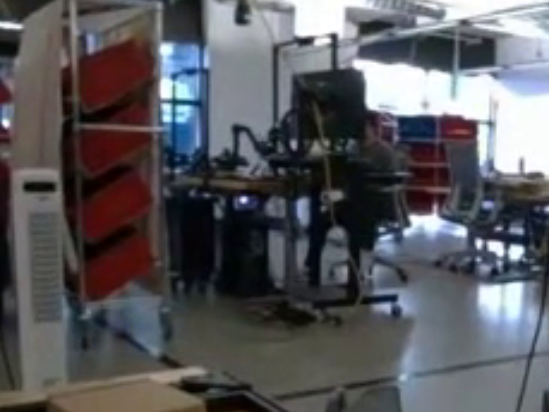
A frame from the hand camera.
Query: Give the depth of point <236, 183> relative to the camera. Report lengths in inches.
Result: Approx. 214.8 inches
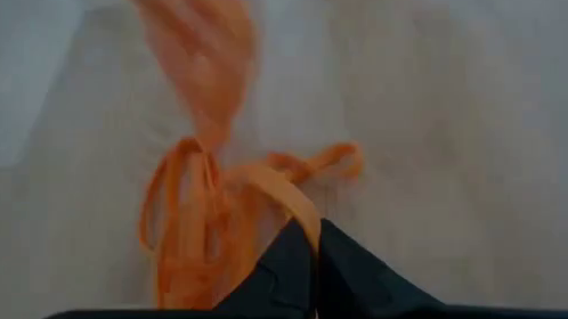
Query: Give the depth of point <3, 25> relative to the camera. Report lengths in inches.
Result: Approx. 10.6 inches
